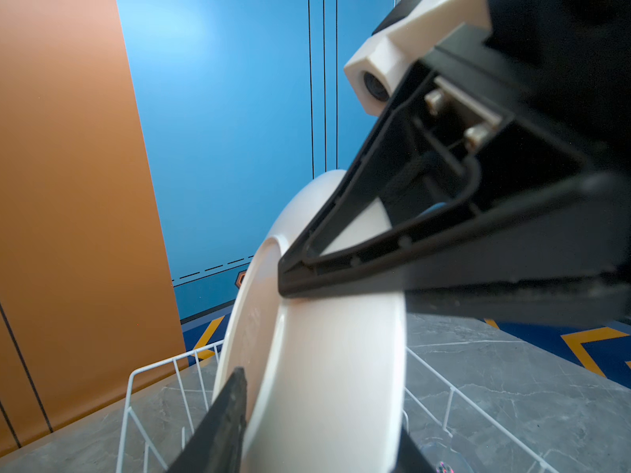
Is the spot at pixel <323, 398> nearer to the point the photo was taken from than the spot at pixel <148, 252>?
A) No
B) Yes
B
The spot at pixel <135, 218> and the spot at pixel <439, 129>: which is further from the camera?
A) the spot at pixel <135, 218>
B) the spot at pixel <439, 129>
A
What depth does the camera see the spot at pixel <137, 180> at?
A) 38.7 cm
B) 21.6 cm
A
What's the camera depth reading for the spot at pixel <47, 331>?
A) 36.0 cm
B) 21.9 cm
A
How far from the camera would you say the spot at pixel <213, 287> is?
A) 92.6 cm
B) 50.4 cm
B
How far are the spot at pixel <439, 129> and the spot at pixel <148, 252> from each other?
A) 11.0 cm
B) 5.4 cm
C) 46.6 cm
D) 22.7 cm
C
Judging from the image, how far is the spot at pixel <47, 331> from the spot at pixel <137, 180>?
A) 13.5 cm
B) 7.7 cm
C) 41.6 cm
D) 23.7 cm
D
